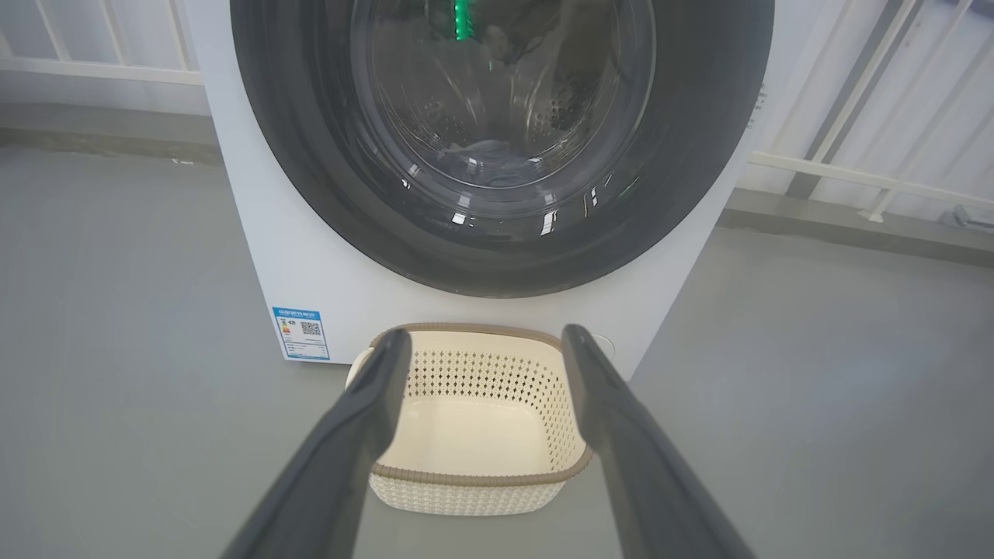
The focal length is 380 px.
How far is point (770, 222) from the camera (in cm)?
129.1
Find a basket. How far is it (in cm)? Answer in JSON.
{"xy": [484, 455], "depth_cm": 50.7}
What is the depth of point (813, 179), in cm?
136.6
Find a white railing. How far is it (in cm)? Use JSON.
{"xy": [157, 72], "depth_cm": 92.1}
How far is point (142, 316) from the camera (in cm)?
60.1
